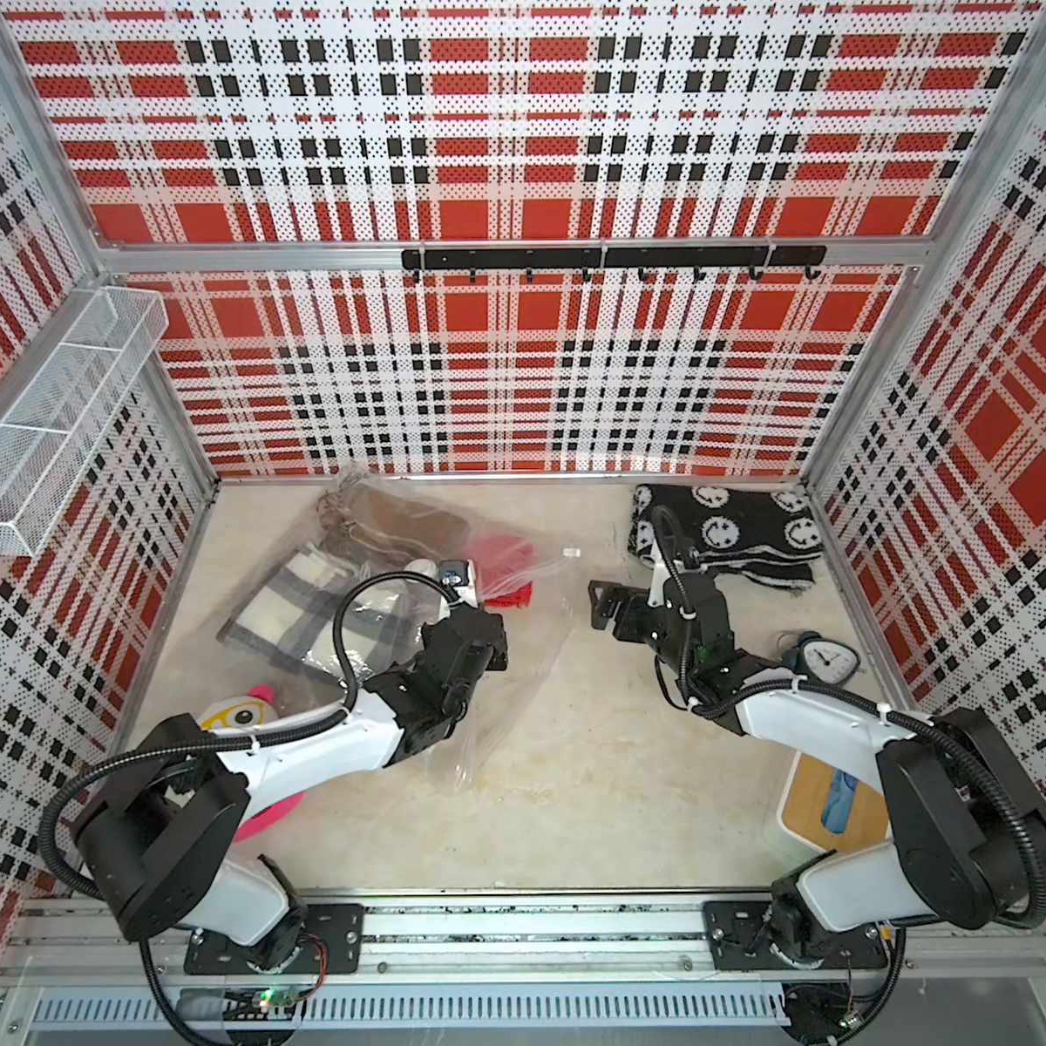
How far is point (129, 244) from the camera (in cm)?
90.1
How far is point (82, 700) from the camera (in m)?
0.900
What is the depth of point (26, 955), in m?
0.757
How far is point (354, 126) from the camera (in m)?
0.798
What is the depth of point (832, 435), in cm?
116.6
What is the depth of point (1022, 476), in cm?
79.5
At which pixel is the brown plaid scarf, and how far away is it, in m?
(356, 516), 1.098 m
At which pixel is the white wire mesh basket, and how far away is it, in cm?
(1, 504), 69.3 cm
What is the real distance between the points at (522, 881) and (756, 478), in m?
0.876
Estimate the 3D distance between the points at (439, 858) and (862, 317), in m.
1.022
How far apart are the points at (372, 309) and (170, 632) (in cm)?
60.8
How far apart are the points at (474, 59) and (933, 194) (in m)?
0.642
